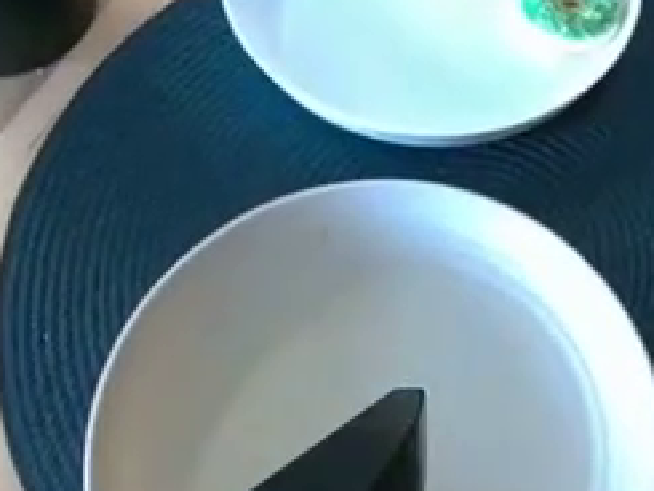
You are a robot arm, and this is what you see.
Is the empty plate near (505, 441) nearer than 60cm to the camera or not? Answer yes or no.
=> Yes
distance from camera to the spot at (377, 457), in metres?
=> About 0.083m
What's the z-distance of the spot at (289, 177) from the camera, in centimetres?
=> About 38.7cm
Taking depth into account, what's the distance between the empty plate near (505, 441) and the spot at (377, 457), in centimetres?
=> About 24.6cm
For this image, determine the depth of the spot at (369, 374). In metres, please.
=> About 0.335m
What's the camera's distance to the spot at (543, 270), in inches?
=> About 12.9in
